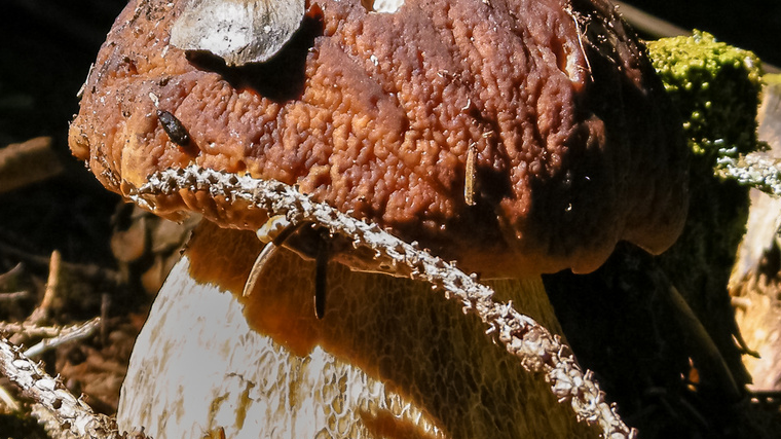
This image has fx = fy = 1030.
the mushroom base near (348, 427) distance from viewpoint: 17 centimeters
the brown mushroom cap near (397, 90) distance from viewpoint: 15 centimeters
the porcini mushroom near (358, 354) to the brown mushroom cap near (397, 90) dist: 5 centimeters
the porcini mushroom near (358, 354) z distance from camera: 17 centimeters
